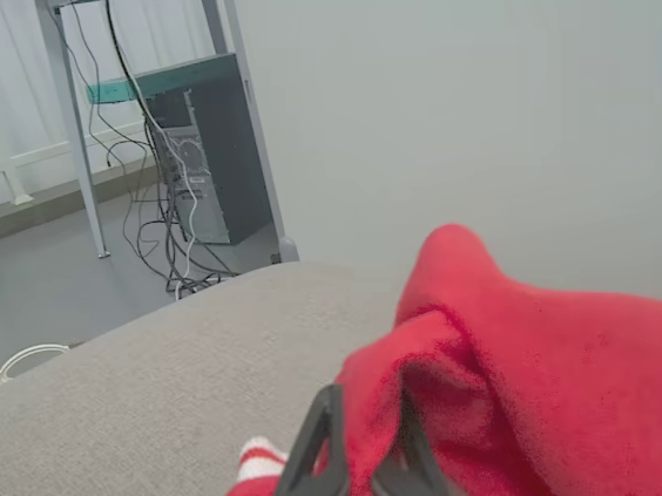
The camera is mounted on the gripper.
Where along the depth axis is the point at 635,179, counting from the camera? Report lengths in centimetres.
About 59.5 cm from the camera.
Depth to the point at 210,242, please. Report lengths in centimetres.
The depth is 177.1 cm.
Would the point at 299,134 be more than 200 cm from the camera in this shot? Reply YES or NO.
NO
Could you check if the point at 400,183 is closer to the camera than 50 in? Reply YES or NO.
YES
